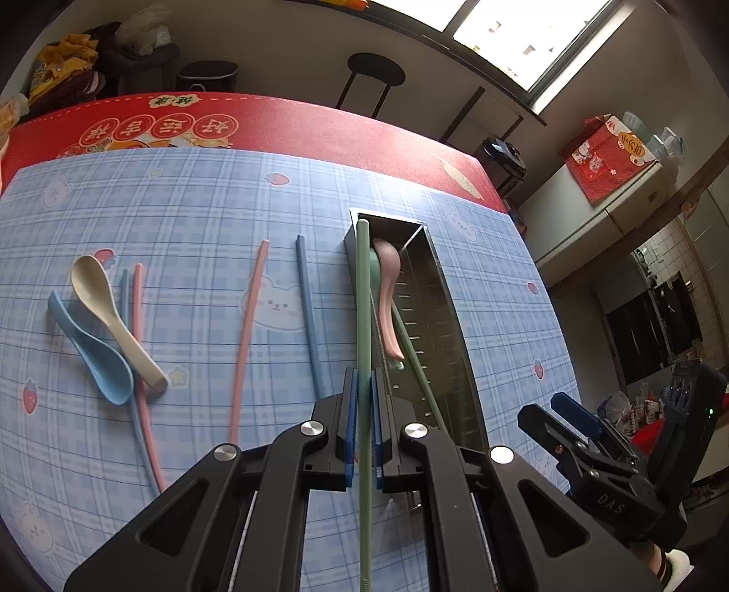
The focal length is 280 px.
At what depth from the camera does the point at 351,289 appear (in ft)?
0.92

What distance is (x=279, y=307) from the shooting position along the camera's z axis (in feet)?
0.79

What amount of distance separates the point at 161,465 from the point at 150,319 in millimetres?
118

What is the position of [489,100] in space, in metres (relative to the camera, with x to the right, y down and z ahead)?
(0.657, -1.044, 1.060)

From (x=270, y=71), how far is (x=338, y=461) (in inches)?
50.54

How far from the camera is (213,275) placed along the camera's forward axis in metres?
0.23

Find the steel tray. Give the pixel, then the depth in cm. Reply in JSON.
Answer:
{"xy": [455, 345], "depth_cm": 25.9}

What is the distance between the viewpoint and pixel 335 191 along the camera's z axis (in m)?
0.34

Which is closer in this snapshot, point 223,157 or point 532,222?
point 223,157

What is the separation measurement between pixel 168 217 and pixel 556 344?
22.92 inches

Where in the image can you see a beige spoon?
(109,310)

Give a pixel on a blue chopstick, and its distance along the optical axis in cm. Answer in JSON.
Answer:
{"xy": [309, 310], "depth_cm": 24.7}

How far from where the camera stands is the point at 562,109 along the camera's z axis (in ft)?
3.40

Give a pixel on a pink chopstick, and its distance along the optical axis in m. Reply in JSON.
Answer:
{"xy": [248, 328], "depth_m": 0.219}

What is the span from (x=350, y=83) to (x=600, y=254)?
192.6 centimetres

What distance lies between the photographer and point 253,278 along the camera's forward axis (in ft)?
0.79

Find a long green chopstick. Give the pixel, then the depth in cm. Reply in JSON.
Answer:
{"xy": [363, 296], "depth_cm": 12.4}

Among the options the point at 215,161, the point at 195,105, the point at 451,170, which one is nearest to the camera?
the point at 215,161

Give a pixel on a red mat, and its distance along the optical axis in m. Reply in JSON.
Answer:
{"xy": [273, 122], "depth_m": 0.366}

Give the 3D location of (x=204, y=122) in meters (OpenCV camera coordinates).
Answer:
(-0.239, -0.274, 0.311)

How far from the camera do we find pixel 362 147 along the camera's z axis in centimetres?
41.9

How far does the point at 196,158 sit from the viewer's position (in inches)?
10.85

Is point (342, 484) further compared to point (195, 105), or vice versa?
point (195, 105)
